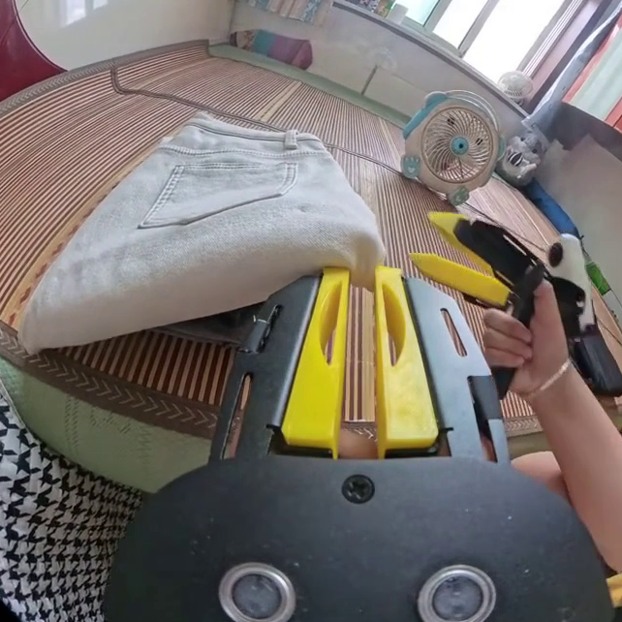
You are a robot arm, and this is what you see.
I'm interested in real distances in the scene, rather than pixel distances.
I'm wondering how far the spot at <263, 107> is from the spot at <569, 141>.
2151 mm
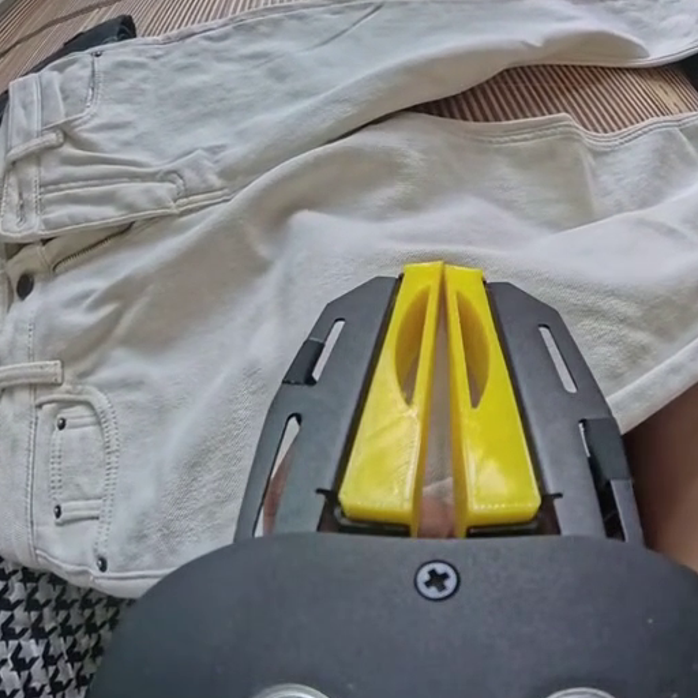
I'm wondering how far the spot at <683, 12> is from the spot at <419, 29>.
603 mm
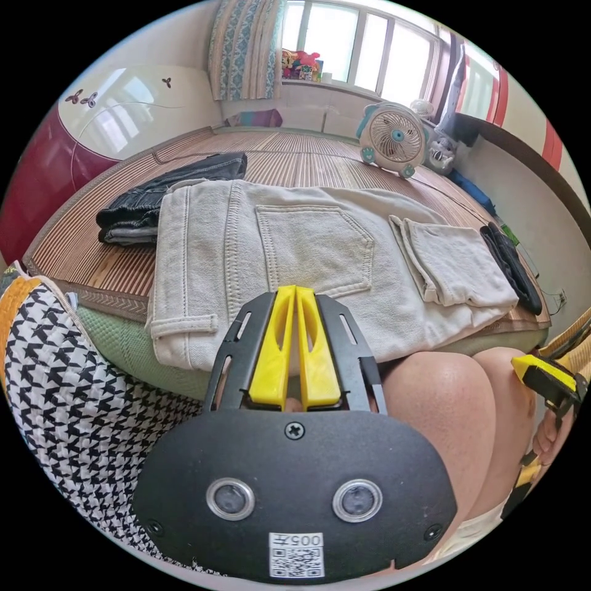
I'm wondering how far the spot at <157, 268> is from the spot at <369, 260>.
278 mm
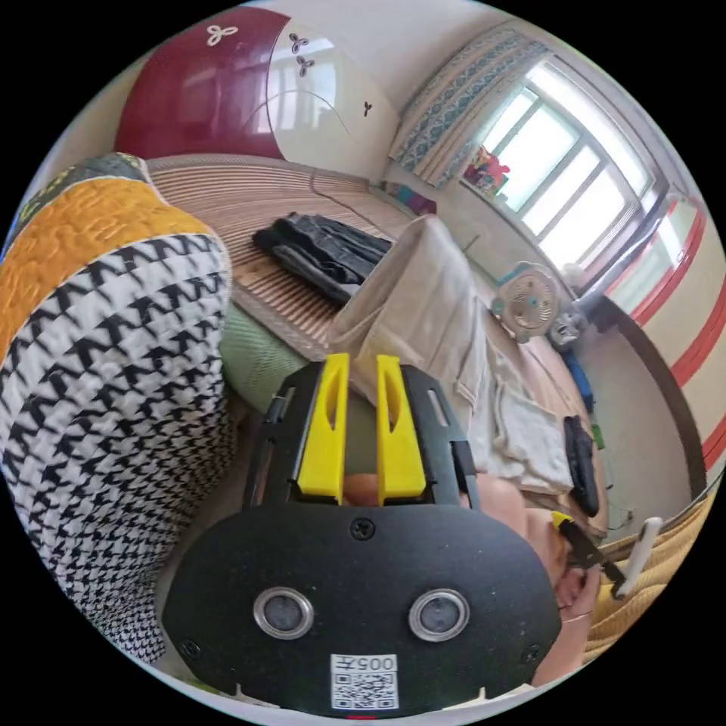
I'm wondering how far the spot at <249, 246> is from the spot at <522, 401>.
748 mm
